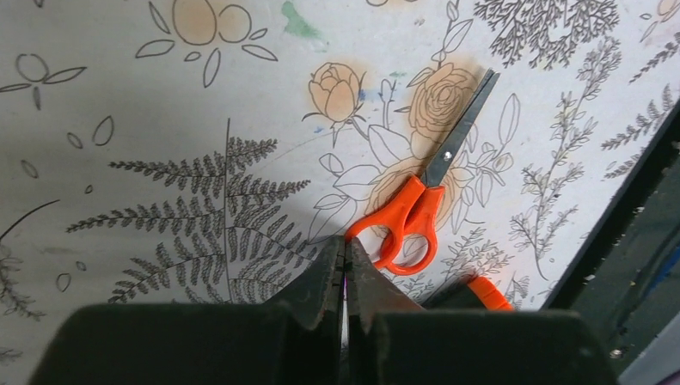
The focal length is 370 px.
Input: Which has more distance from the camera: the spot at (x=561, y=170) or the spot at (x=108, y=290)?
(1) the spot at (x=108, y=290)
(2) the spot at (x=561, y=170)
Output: 2
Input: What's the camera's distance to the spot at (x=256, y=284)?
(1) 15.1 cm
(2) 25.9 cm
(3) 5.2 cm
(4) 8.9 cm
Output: 1
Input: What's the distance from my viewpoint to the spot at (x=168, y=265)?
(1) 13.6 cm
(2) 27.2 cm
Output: 1
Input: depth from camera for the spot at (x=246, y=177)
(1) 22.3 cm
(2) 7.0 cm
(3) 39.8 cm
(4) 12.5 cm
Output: 4
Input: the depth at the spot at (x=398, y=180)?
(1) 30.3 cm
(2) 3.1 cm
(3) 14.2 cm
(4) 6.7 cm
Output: 3
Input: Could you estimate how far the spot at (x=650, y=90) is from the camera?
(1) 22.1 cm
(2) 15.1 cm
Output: 2
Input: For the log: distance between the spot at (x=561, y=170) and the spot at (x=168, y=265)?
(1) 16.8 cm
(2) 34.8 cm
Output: 1
